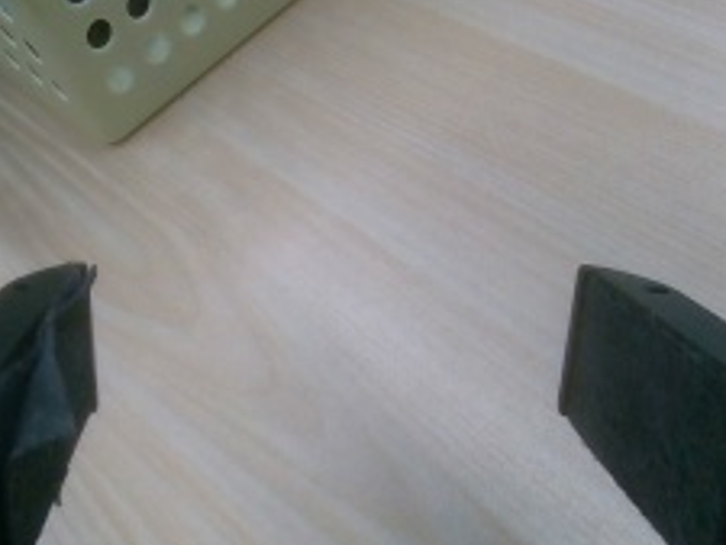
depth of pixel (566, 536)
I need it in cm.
Somewhere near 14.2 cm.

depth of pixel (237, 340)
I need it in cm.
Somewhere near 17.3 cm.

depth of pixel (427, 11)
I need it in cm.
Somewhere near 23.2 cm.

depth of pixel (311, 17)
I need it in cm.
Somewhere near 23.8 cm.

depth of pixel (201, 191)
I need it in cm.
Somewhere near 20.1 cm.

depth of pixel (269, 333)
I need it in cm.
Somewhere near 17.3 cm.

